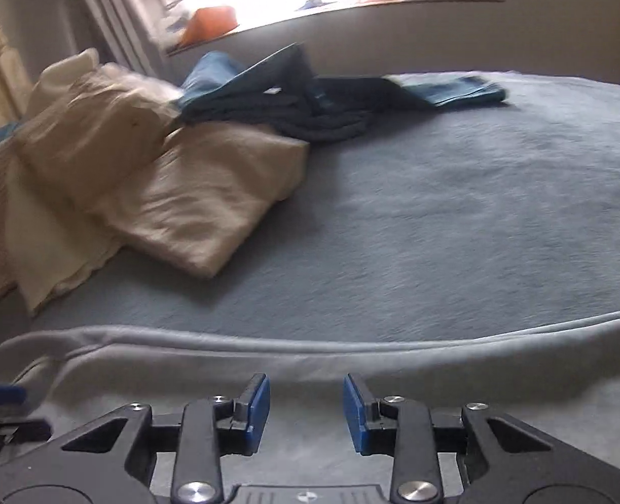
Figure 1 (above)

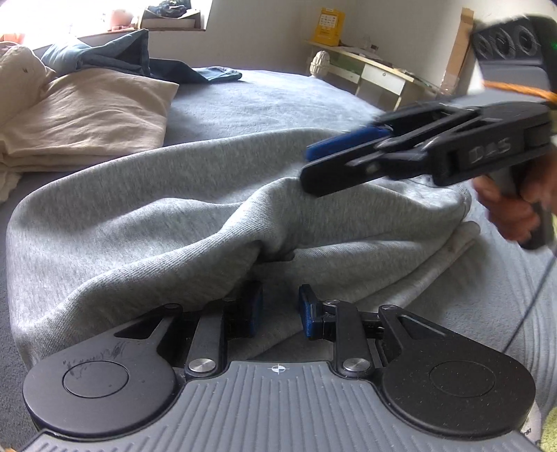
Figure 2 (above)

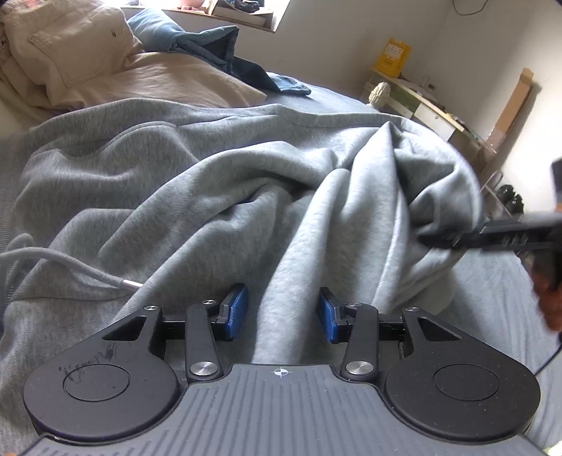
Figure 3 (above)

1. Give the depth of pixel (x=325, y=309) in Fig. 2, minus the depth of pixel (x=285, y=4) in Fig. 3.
-976 mm
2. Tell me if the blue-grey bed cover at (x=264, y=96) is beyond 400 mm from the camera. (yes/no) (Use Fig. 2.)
Yes
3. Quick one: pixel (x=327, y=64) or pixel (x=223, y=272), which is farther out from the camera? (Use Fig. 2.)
Pixel (x=327, y=64)
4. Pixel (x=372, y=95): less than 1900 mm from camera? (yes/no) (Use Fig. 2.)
Yes
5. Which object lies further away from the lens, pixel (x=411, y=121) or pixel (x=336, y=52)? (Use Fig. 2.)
Pixel (x=336, y=52)
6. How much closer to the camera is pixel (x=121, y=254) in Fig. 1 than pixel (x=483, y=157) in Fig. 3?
874 mm
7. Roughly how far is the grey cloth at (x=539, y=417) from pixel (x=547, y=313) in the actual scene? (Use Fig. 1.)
89 mm
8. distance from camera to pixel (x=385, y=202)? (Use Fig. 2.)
190 mm
